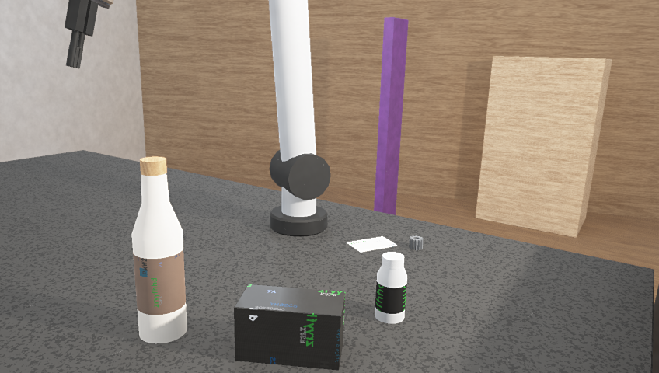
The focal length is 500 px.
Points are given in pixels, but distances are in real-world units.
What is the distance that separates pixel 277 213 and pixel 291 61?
31.4 cm

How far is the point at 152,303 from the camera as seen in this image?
2.019 feet

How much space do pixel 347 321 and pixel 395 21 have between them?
2298mm

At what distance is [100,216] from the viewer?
43.38 inches

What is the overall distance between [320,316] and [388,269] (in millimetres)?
147

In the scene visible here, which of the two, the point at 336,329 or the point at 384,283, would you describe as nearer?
the point at 336,329

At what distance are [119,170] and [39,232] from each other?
55.3cm

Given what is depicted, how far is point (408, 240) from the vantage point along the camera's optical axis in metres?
1.013

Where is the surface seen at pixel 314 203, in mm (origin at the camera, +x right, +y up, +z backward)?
(-32, -37, -1043)

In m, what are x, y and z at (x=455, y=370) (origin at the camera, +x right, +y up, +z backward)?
(0.150, -0.219, -0.594)

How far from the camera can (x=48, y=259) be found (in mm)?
871

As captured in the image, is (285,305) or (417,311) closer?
(285,305)

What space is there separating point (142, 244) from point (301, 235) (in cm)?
44.7

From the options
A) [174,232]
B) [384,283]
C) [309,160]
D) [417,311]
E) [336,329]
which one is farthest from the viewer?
[309,160]

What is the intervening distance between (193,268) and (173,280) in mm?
236

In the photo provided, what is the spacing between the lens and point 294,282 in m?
0.811

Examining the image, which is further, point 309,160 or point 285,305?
point 309,160

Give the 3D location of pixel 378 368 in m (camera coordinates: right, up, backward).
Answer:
(0.058, -0.216, -0.593)

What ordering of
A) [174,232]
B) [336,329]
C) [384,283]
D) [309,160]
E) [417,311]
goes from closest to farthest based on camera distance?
[336,329]
[174,232]
[384,283]
[417,311]
[309,160]

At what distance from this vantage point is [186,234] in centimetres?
101.0

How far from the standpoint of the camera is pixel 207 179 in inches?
56.91

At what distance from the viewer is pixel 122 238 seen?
3.198 feet

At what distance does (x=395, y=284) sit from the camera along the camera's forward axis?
2.229 feet
